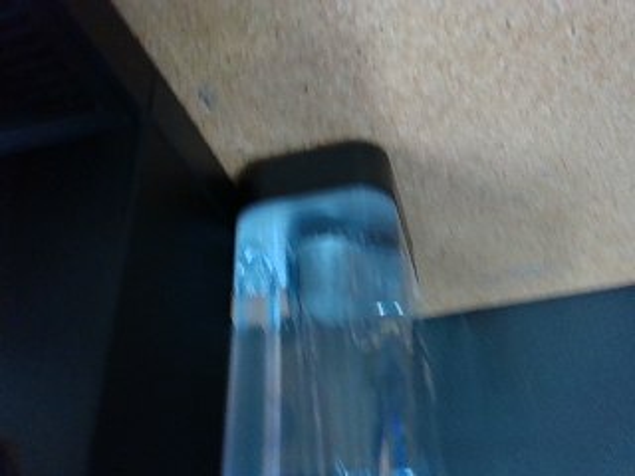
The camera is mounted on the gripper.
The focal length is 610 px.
Given point (338, 42) and point (465, 161), return the one closer to the camera.
1. point (465, 161)
2. point (338, 42)
2
Is point (544, 276) more remote from the camera than point (201, 211)?
1. Yes
2. No
1
Depth reading at point (370, 181)?
1. 0.464 meters
2. 0.274 meters
3. 0.162 meters
2
How far is point (370, 181) away from point (465, 161)?
1. 0.020 meters
2. 0.059 meters
3. 0.101 meters
4. 0.034 meters
2
Is point (209, 340) more distant from the camera than 0.2 meters?
1. Yes
2. No
1
How far does point (437, 104) lie from the point of view of this shot?
1. 0.268 meters
2. 0.118 meters
3. 0.178 meters
1
I need the actual distance from point (544, 276) to point (437, 104), not the on-screen one.
1. 0.090 meters
2. 0.191 meters
2
